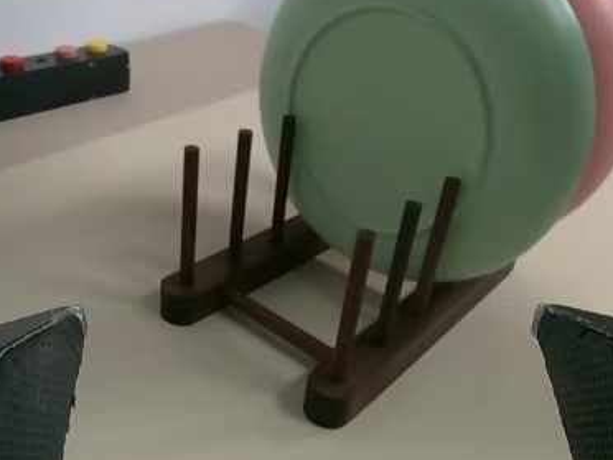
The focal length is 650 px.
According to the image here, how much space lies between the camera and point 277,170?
0.389 meters

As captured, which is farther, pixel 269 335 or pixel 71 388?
pixel 269 335

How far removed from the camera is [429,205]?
1.132 feet

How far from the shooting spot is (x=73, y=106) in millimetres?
614

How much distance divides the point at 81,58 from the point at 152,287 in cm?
32.9

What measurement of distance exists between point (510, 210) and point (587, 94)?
0.206ft

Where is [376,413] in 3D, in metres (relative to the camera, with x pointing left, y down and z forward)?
(-0.033, 0.087, 0.308)

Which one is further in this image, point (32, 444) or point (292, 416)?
point (292, 416)

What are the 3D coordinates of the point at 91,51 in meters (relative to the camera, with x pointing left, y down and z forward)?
(0.208, -0.172, 0.622)

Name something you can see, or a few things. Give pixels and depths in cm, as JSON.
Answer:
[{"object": "small black box", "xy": [38, 79], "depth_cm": 57.6}]

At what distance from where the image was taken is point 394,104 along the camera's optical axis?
0.336 meters

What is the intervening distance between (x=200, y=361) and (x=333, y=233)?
118 mm

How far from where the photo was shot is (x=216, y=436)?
0.279 m

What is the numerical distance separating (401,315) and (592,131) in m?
0.128

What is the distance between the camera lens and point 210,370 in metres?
0.316

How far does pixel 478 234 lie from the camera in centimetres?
34.3

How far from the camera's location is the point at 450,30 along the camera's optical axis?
1.005 ft

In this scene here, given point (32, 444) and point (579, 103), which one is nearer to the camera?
point (32, 444)
